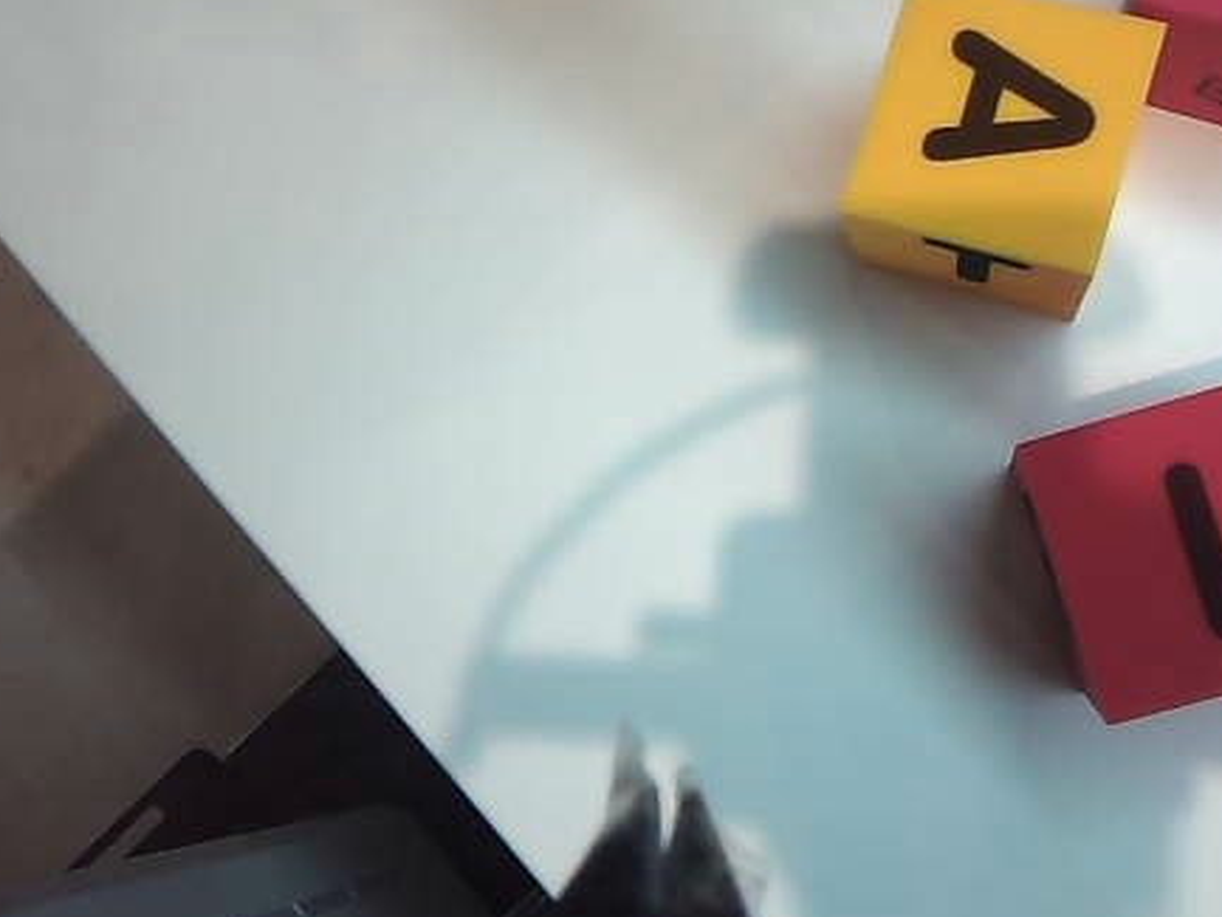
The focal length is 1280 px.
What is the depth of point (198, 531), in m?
1.141
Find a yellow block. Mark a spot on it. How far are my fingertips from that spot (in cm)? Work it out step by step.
Where the fingertips would meet: at (664, 822), depth ≈ 9.6 cm
Yellow block: at (997, 142), depth ≈ 24.1 cm
Ahead = object depth - fingertip depth = 24.1 - 9.6 = 14.5 cm
Right of the fingertips ≈ 4.9 cm
Down from the fingertips ≈ -7.1 cm
Straight-line distance = sqrt(ahead^2 + right^2 + down^2) = sqrt(14.5^2 + 4.9^2 + (-7.1)^2) = 16.9 cm
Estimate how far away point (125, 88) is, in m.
0.328
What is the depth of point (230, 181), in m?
0.319
